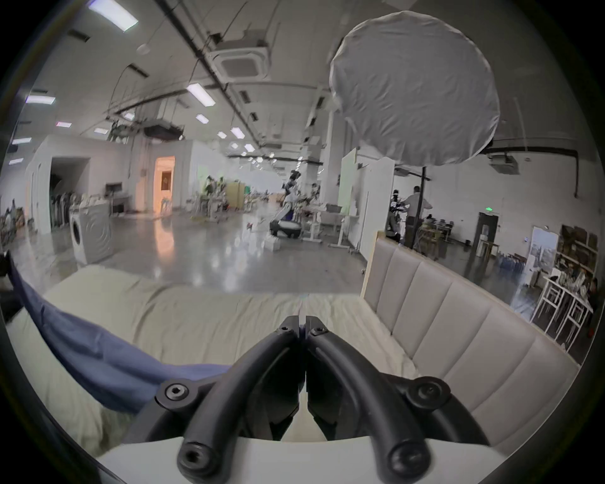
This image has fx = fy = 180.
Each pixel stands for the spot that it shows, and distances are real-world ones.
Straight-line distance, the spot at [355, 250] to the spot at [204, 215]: 4.99 m.
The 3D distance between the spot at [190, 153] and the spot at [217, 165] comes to 1.33 m.
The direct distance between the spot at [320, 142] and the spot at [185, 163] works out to 5.55 m.
